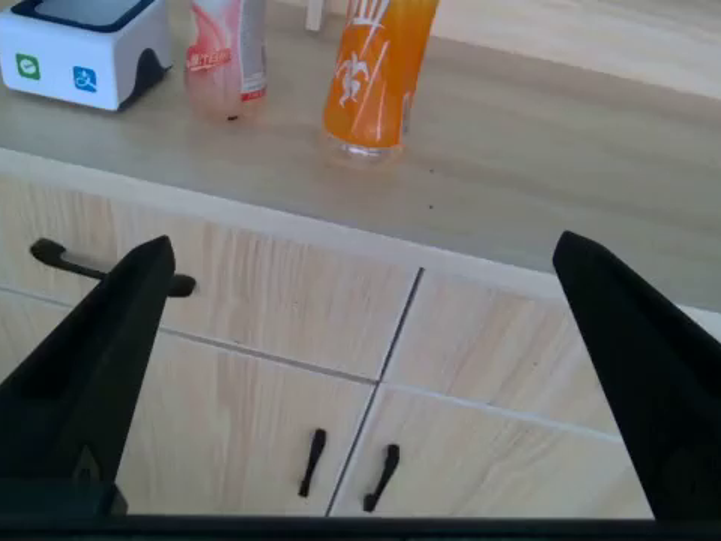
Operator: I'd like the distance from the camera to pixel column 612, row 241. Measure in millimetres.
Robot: Pixel column 612, row 241 appears at a camera distance of 374 mm.
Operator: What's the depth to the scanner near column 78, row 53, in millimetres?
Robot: The distance from the camera to the scanner near column 78, row 53 is 331 mm.
